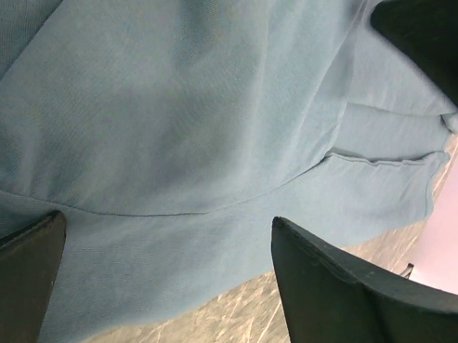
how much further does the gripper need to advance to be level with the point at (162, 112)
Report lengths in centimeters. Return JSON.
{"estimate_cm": 5}
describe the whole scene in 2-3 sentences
A blue-grey piece of fabric with visible seams and folds fills most of the view, lying on a light brown, wood-like surface. Dark gripper parts show along the bottom and at the top right. There is a patch of pink at the right edge.
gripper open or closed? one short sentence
The gripper is open.
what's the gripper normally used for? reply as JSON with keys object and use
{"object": "gripper", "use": "grasping and holding objects"}
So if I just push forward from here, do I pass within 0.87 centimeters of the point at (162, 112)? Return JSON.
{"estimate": false}
